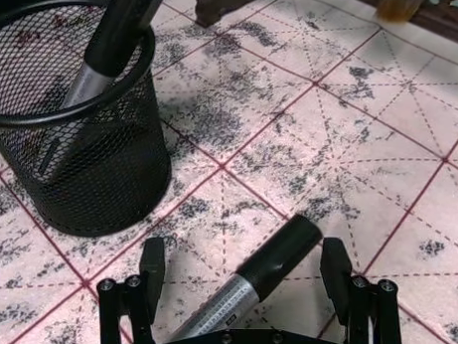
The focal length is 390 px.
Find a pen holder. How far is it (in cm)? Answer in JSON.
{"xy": [59, 127], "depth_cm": 15.6}
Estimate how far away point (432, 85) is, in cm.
29.2
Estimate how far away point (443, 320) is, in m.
0.185
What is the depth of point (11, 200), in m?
0.233
